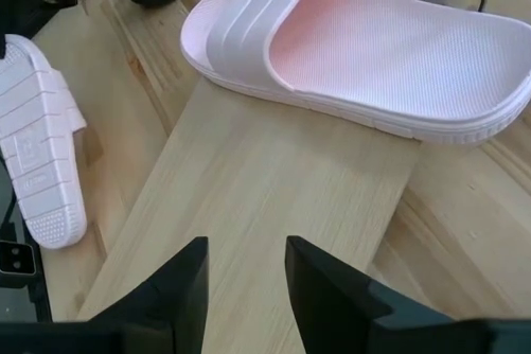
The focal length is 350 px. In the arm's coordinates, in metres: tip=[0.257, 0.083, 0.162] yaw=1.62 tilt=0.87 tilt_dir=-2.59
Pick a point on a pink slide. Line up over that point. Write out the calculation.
Pink slide: at (36, 117)
Where the gripper would land: (351, 294)
Error right in the picture ≈ -0.282 m
Error up in the picture ≈ 0.189 m
Picture right, in the arm's axes = (cos(yaw), sin(yaw)) = (cos(1.62), sin(1.62)) = (-0.049, 0.999)
Picture up, in the arm's axes = (-sin(yaw), cos(yaw)) = (-0.999, -0.049)
Move = error right × picture right + error up × picture up = -0.282 × (-0.049, 0.999) + 0.189 × (-0.999, -0.049) = (-0.175, -0.291) m
Goal = tip + move = (0.257, 0.083) + (-0.175, -0.291) = (0.082, -0.208) m
Distance to move = √((-0.175)² + (-0.291)²) = 0.340 m
Already lined up (within 0.02 m)? 0.340 ≥ 0.02, so no
